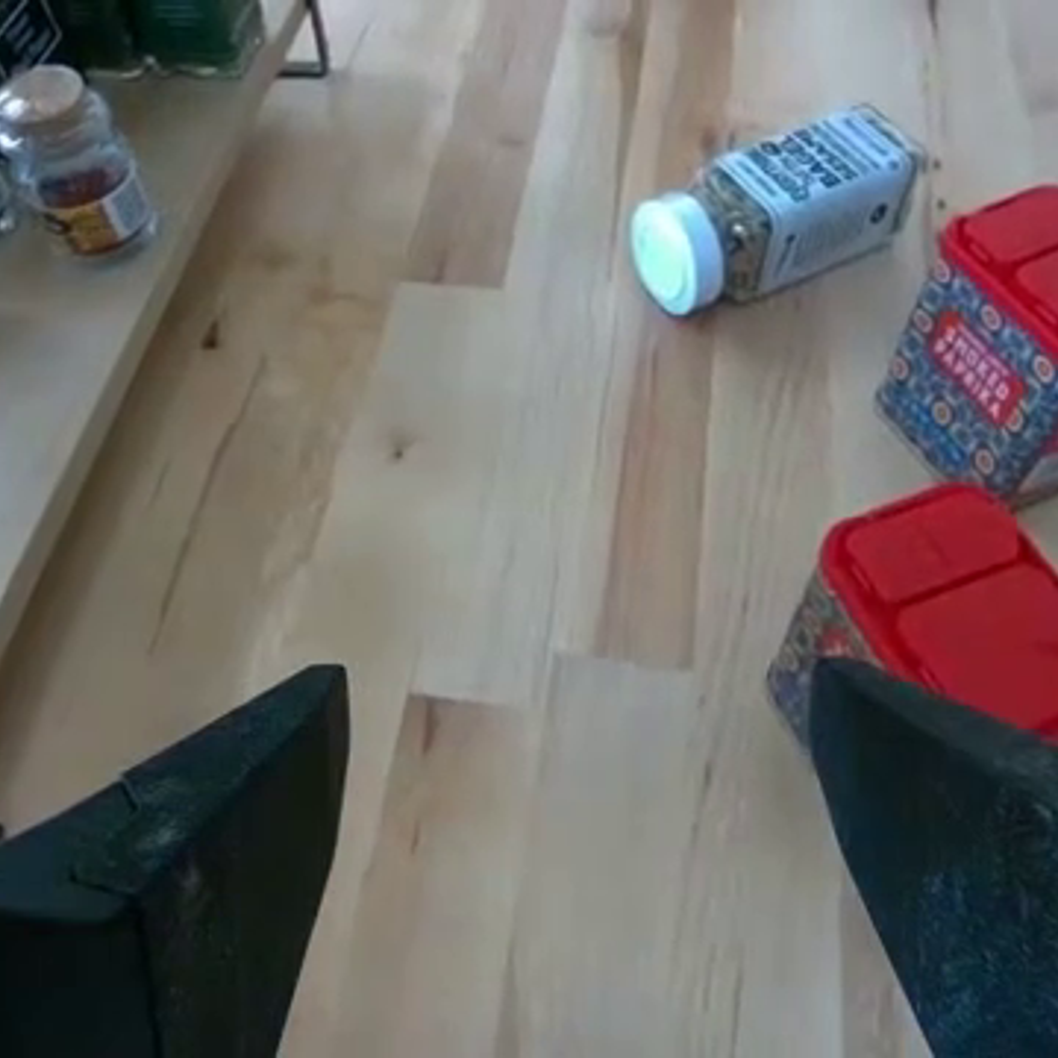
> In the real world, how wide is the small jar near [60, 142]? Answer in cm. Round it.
4 cm
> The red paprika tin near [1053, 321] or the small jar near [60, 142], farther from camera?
the small jar
